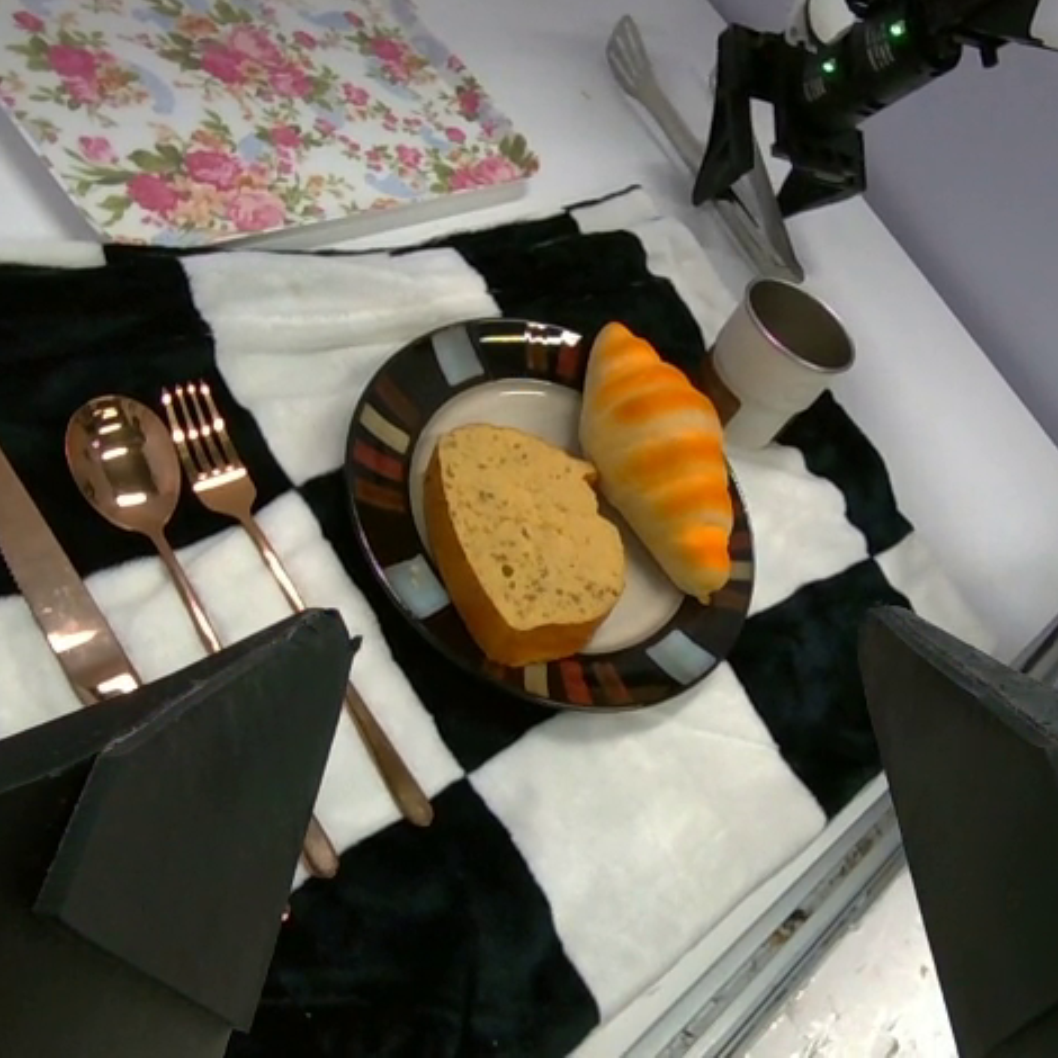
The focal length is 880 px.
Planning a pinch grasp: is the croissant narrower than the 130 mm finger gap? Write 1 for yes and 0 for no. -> 1
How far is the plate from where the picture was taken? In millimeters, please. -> 404 mm.
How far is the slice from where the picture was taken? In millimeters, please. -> 405 mm.
